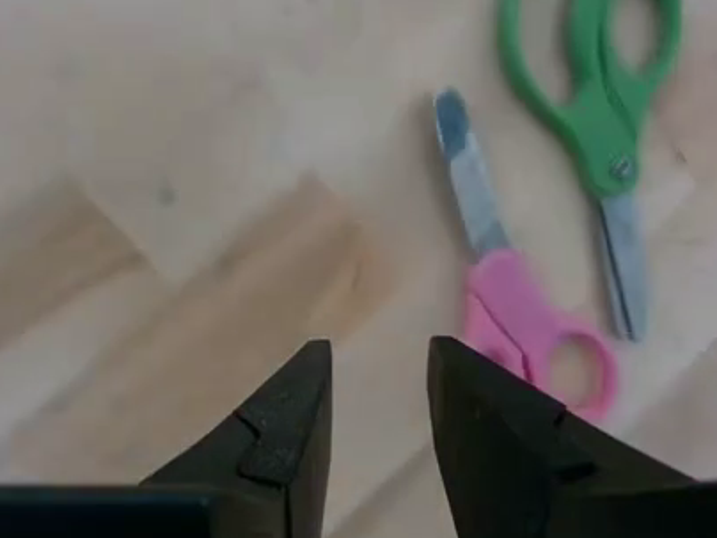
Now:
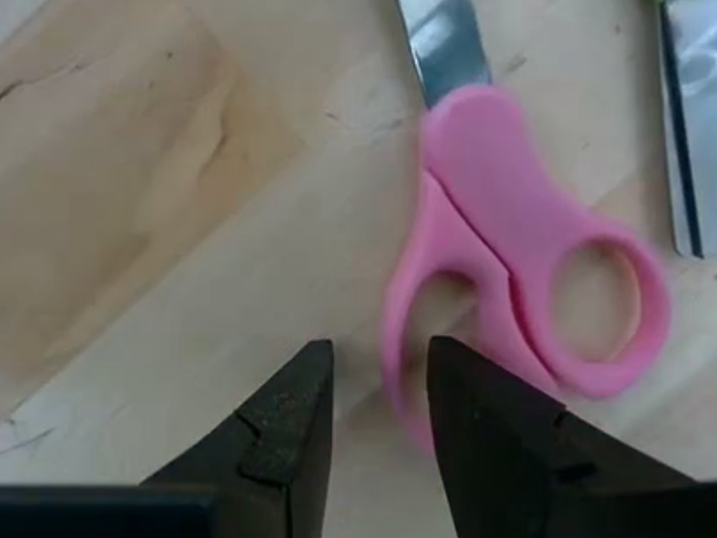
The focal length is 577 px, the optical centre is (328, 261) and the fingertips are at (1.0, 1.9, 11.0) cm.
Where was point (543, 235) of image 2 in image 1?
[541, 330]
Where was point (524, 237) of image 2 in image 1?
[530, 332]
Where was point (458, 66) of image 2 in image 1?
[491, 241]
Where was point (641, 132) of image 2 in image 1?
[593, 269]
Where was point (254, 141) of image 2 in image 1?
[374, 280]
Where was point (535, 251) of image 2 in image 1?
[536, 339]
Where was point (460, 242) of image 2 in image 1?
[494, 336]
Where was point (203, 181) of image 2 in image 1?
[343, 304]
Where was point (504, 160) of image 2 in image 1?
[518, 290]
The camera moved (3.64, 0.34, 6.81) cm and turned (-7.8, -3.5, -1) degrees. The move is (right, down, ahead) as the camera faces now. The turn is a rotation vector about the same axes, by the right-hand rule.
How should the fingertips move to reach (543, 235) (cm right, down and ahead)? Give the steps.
Match in image 1: (541, 330)
Lens distortion: small
Corrected for the turn = (541, 330) rotated by (7.8, 3.5, 1) degrees = (580, 256)
Shift in x = 580 - 543 = 37 px
Pixels from centre = 580 - 328 = 252 px
Depth = (focal length * move right - pixels from centre * move ahead) / shift = (577 * 3.64 - 252 * 6.81) / 37 = (2100.28 - 1716.12) / 37 = 384.16 / 37 = 10.4 cm
Right of the camera = (x - centre x) * depth / focal length = (543 - 328) * 10.4 / 577 = 3.9 cm
Down from the camera = (y - centre y) * depth / focal length = (235 - 261) * 10.4 / 577 = -0.5 cm
Offset = (right, down, depth) - fingertips = (3.9, -0.5, 10.4) - (1.0, 1.9, 11.0) = (2.9, -2.4, -0.6) cm
Would the fingertips close on that exact spot? no
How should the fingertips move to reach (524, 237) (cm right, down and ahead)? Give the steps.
Match in image 1: (530, 332)
Lens distortion: small
Corrected for the turn = (530, 332) rotated by (7.8, 3.5, 1) degrees = (568, 258)
Shift in x = 568 - 524 = 44 px
Pixels from centre = 568 - 328 = 240 px
Depth = (focal length * move right - pixels from centre * move ahead) / shift = (577 * 3.64 - 240 * 6.81) / 44 = (2100.28 - 1634.4) / 44 = 465.88 / 44 = 10.6 cm
Right of the camera = (x - centre x) * depth / focal length = (524 - 328) * 10.6 / 577 = 3.6 cm
Down from the camera = (y - centre y) * depth / focal length = (237 - 261) * 10.6 / 577 = -0.4 cm
Offset = (right, down, depth) - fingertips = (3.6, -0.4, 10.6) - (1.0, 1.9, 11.0) = (2.6, -2.3, -0.4) cm
Would the fingertips close on that exact spot? no
